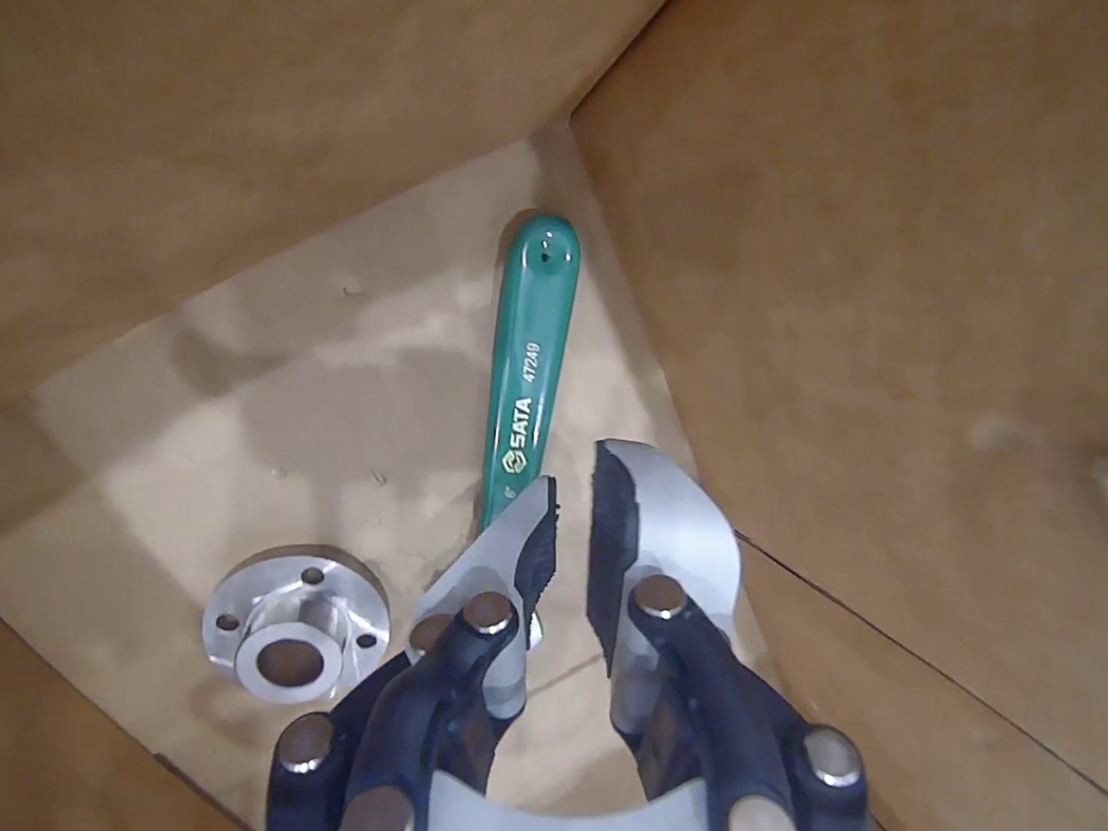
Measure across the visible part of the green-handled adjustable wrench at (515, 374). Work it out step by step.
Real span ≈ 2.4 cm
Edge pixels: (491, 371), (557, 381)
Span in pixels = √((557 − 491)² + (381 − 371)²) = 67 px
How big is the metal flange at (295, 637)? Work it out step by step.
Real span ≈ 5.7 cm
Edge pixels: (295, 546), (295, 702)
Span in pixels = 702 − 546 = 156 px
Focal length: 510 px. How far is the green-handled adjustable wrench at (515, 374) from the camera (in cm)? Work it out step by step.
Distance from the camera = focal length × real span ÷ span in pixels = 510 × 2.4 ÷ 67 = 18.3 cm
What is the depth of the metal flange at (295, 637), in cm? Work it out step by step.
Distance from the camera = focal length × real span ÷ span in pixels = 510 × 5.7 ÷ 156 = 18.6 cm
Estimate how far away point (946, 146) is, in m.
0.08
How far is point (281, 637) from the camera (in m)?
0.18
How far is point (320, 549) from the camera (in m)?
0.19
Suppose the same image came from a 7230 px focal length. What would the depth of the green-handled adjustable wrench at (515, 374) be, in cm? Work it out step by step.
Distance from the camera = focal length × real span ÷ span in pixels = 7230 × 2.4 ÷ 67 = 259.0 cm
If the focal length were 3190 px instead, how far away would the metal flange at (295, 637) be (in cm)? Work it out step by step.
Distance from the camera = focal length × real span ÷ span in pixels = 3190 × 5.7 ÷ 156 = 116.6 cm
